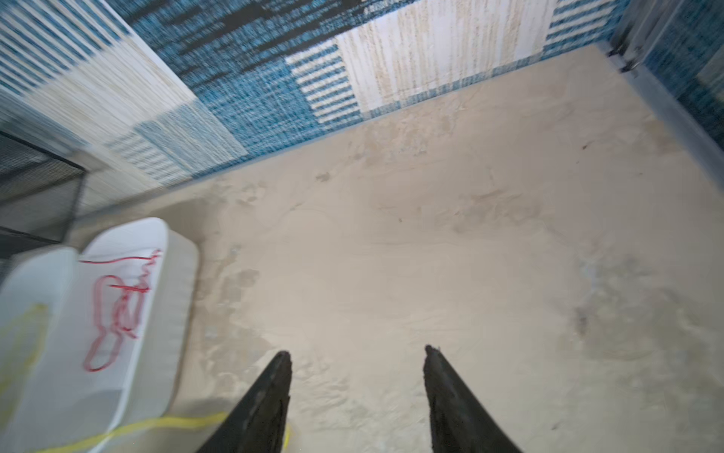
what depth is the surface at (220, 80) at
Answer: 14 inches
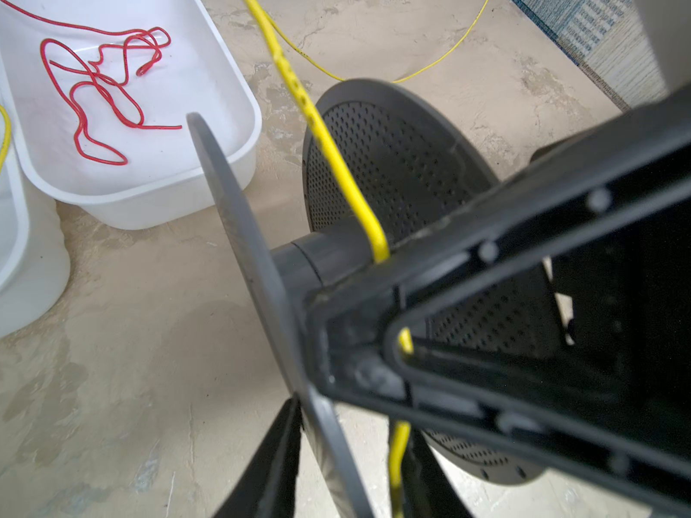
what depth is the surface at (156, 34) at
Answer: 12 inches
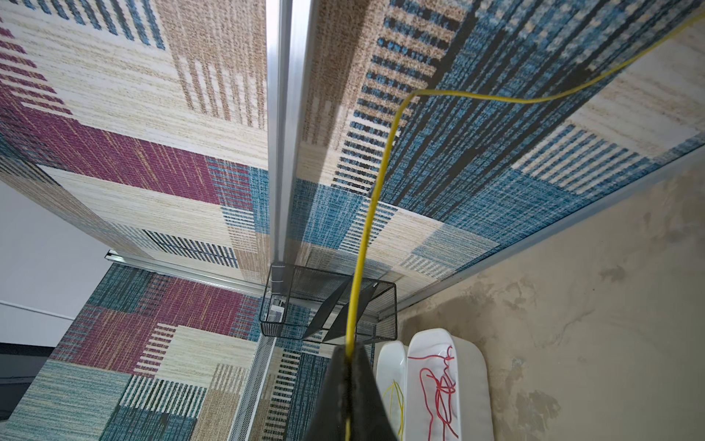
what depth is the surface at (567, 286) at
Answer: 12 inches
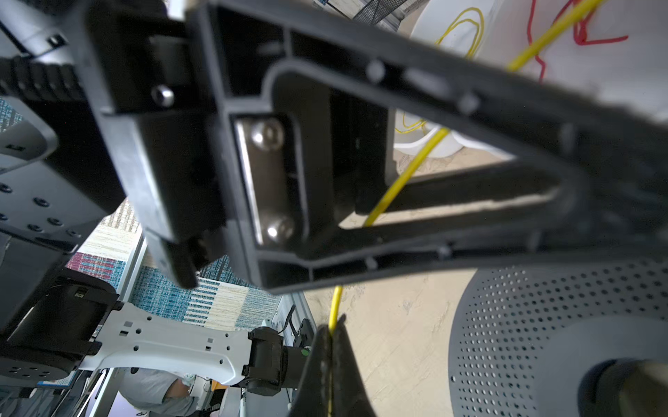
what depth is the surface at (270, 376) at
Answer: 15 inches
